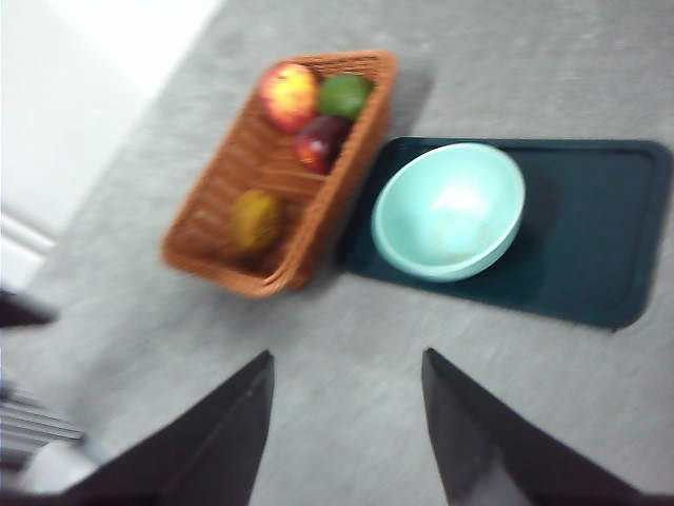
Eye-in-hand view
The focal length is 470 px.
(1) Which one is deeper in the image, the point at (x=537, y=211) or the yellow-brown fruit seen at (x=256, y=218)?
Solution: the yellow-brown fruit seen at (x=256, y=218)
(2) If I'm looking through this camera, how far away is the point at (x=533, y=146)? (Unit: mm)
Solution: ~434 millimeters
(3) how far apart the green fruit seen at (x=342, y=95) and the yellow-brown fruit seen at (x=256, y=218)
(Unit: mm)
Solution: ~159 millimeters
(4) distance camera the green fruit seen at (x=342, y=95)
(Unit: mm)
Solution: ~500 millimeters
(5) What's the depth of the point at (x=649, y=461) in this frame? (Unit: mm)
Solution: ~296 millimeters
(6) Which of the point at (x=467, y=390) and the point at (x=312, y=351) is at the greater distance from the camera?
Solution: the point at (x=312, y=351)
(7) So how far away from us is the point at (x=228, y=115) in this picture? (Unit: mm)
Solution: ~698 millimeters
